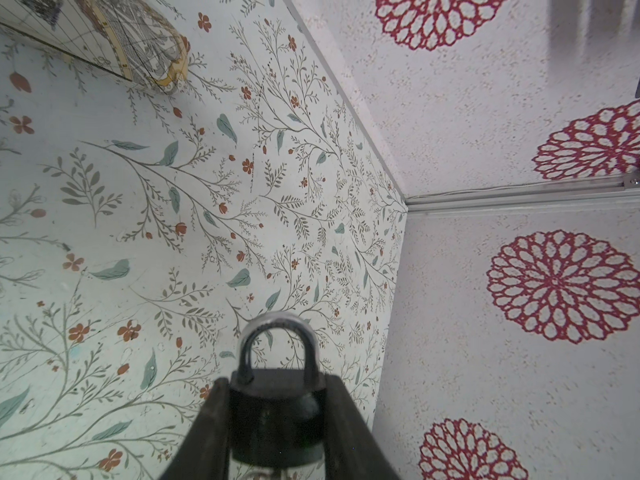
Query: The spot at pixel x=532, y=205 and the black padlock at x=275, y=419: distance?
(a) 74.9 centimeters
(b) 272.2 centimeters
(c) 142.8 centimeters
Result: a
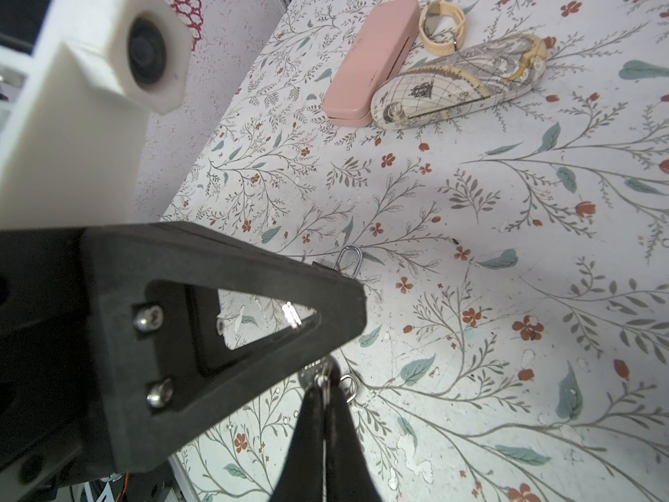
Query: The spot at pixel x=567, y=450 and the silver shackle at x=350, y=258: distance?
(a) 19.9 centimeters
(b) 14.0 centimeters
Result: a
